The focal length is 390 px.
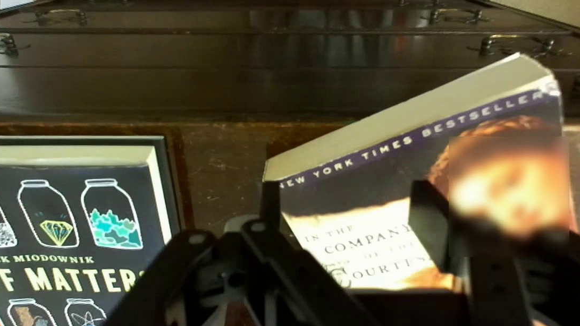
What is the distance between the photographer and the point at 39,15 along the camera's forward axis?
0.581 metres

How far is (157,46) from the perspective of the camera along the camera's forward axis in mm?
411

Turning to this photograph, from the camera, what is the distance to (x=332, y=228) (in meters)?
0.203

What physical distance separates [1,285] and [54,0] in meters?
0.732

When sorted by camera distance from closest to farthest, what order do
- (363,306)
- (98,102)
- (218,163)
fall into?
(363,306) < (218,163) < (98,102)

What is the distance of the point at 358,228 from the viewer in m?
0.203

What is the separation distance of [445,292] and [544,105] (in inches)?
4.38

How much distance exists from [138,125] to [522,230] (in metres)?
0.205

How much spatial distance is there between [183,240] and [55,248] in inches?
5.40

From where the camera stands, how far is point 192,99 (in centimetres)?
23.9

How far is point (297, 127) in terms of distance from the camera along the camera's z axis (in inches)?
8.05

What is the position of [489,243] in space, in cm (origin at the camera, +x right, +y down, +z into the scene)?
(5.8, 2.3, 11.6)

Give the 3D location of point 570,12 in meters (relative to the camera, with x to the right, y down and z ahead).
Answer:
(0.642, -0.346, 0.909)

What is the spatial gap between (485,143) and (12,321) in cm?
28.9

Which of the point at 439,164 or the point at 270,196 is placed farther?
the point at 439,164

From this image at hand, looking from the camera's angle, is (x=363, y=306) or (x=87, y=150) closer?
(x=363, y=306)

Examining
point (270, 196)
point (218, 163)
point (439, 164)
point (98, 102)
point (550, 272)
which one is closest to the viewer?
point (550, 272)

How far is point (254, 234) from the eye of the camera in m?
0.119

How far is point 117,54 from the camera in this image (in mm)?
377

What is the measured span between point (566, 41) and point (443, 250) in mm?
430

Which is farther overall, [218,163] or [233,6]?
[233,6]

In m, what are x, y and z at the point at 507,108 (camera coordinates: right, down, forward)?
(0.092, -0.024, 0.169)

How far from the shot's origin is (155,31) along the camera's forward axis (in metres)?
0.491
